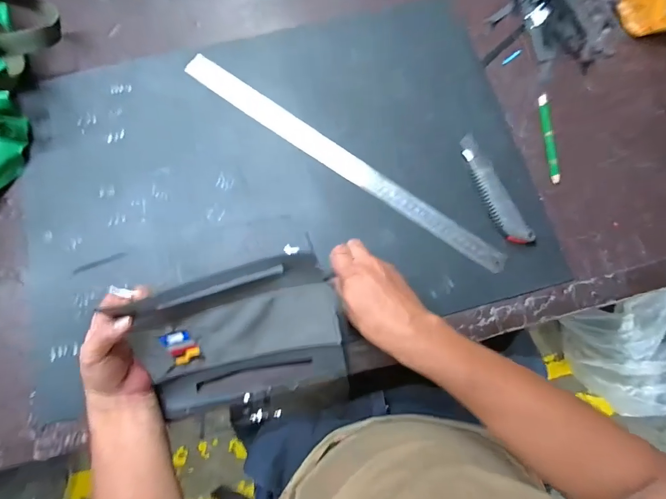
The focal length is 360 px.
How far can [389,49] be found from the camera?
56.4cm

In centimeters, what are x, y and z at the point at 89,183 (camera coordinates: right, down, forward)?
(-33.2, -9.0, 49.6)

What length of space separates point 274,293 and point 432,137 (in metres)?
0.340

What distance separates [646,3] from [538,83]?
0.185 m

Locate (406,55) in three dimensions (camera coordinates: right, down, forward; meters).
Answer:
(0.112, -0.299, 0.559)

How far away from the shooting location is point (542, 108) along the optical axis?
52.6 centimetres

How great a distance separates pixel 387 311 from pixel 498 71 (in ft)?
1.403

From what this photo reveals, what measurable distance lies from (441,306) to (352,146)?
27.3 centimetres

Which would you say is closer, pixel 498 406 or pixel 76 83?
pixel 498 406

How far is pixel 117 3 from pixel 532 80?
0.651 metres

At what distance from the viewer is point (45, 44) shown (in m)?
0.514

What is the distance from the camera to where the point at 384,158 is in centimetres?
55.6

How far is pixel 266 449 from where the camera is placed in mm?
484

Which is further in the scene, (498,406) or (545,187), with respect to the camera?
(545,187)

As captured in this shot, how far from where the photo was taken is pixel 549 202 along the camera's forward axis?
0.493 m

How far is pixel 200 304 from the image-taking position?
0.373m

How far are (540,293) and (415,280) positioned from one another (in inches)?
6.35

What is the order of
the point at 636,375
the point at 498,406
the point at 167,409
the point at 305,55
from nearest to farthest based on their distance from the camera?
the point at 498,406
the point at 167,409
the point at 305,55
the point at 636,375

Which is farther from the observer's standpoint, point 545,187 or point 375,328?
point 545,187

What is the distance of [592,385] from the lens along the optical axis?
1.113m

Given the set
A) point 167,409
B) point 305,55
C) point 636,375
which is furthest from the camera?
point 636,375

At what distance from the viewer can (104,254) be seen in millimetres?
476

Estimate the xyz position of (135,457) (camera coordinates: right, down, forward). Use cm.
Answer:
(-20.6, 21.8, 38.0)
